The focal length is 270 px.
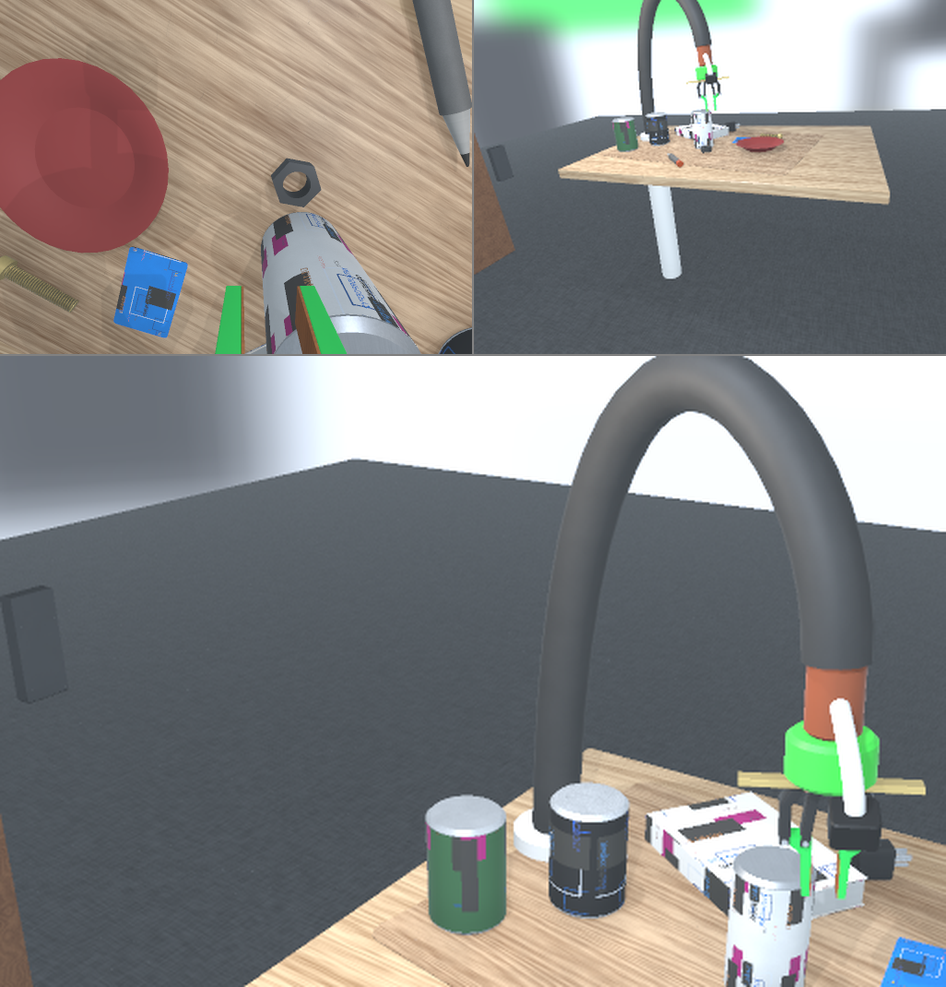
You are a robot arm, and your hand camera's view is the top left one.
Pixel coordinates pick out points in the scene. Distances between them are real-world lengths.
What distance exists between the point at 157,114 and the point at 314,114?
0.393 ft

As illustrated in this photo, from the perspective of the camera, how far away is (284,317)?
0.407 ft

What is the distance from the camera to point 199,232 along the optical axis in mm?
233

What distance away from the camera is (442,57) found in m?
0.175

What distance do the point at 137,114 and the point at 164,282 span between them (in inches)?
5.91

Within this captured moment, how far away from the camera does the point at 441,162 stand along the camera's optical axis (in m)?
0.207

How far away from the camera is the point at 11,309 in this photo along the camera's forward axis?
0.265m

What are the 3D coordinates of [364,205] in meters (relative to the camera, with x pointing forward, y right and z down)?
(0.219, 0.104, 0.023)

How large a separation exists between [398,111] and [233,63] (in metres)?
0.127

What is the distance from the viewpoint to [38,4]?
0.197 metres

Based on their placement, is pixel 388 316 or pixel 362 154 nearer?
pixel 388 316

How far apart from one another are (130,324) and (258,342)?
12.4 cm

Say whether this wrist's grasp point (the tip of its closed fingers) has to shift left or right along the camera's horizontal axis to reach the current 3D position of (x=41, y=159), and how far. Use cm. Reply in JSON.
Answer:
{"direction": "left", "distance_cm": 17.1}

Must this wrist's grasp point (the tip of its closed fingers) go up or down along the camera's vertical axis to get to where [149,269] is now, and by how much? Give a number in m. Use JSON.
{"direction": "down", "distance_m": 0.036}

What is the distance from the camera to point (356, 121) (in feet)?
0.667

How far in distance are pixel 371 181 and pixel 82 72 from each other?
9.03 inches

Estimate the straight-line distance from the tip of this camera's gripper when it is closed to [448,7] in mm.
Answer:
204

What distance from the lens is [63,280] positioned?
25.3cm

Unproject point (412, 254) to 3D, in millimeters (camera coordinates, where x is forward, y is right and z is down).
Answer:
(226, 148, 65)

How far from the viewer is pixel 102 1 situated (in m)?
0.194

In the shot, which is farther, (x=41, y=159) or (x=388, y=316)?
(x=41, y=159)

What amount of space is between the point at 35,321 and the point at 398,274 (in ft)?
1.130

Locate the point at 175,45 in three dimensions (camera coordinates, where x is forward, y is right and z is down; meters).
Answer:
(0.198, -0.044, -0.096)

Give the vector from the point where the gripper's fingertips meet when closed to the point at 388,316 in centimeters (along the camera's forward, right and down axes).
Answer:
(1.5, 5.2, 1.2)

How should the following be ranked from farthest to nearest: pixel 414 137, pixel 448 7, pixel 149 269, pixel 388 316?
pixel 149 269 → pixel 414 137 → pixel 448 7 → pixel 388 316

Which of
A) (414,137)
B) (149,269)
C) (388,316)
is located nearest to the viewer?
(388,316)
